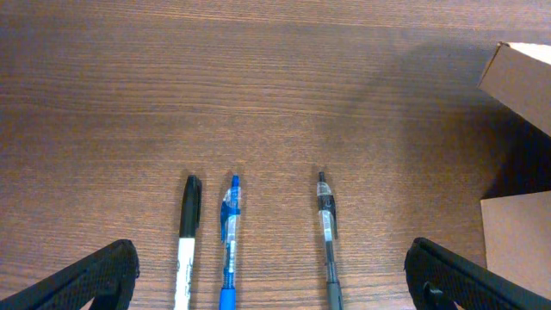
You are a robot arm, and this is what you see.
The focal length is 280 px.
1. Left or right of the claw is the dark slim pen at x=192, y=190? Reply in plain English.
Compared with the jaws, the dark slim pen at x=192, y=190 is off to the left.
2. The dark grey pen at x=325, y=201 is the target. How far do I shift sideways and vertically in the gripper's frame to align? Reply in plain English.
Aligning the claw with the dark grey pen at x=325, y=201 in gripper coordinates takes 4.2 cm to the right and 6.3 cm down.
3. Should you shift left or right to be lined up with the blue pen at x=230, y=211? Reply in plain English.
Relative to my fingers, the blue pen at x=230, y=211 is on my left.
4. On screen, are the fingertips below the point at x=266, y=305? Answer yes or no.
No.
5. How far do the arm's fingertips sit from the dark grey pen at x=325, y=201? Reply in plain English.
The gap between the jaw tips and the dark grey pen at x=325, y=201 is about 14.3 cm.
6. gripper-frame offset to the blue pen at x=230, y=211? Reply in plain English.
The fingertips will meet the blue pen at x=230, y=211 after a gripper-frame move of 3.6 cm to the left, 6.7 cm down and 11.2 cm forward.
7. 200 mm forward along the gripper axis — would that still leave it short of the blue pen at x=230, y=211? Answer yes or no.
no
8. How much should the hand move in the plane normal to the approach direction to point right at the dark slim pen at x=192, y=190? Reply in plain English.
To center the dark slim pen at x=192, y=190 on the tool axis, the gripper moves 6.8 cm to the left and 5.5 cm down.
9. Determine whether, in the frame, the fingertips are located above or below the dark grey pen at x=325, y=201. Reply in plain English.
The fingertips appear below the dark grey pen at x=325, y=201 in the frame.
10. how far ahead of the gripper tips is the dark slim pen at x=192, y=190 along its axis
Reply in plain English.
The fingertips would draw even with the dark slim pen at x=192, y=190 after a forward move of 12.3 cm.
